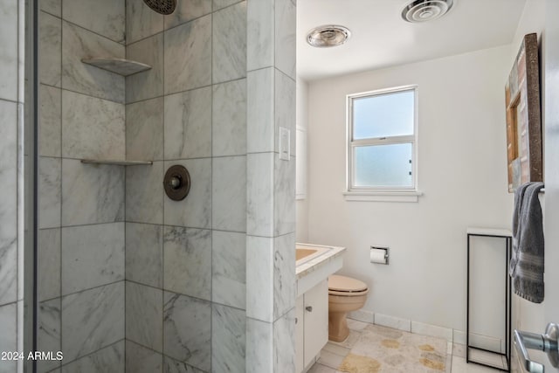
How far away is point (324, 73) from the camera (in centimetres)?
294

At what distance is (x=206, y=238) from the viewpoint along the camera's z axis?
1281 millimetres

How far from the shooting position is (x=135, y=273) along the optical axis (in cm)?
151

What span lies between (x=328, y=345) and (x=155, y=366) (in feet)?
4.96

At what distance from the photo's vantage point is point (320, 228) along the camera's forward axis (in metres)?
3.13

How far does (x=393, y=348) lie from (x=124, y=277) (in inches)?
82.2

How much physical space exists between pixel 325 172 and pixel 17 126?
271 cm

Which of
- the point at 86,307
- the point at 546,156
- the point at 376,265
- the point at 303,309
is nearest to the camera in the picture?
the point at 546,156

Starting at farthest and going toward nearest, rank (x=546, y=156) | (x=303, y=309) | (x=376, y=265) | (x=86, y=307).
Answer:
(x=376, y=265) → (x=303, y=309) → (x=86, y=307) → (x=546, y=156)

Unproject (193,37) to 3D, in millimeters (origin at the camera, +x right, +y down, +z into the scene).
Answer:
(-380, -660, 1330)

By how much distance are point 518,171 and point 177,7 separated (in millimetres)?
2030

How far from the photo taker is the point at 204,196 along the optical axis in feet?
4.23

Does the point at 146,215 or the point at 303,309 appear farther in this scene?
the point at 303,309

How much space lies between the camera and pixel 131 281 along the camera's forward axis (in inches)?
59.9

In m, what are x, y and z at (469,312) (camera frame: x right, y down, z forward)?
(1.54, 1.02, 2.44)

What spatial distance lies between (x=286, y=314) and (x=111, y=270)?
93 cm

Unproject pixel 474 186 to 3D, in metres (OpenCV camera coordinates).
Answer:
(1.59, 0.00, 2.44)

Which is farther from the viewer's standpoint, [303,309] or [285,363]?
[303,309]

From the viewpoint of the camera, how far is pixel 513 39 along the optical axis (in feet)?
7.26

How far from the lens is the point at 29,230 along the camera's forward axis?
23.5 inches

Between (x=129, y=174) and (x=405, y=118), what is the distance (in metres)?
2.38

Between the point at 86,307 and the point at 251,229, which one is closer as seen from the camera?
the point at 251,229

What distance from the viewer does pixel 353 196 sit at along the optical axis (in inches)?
116
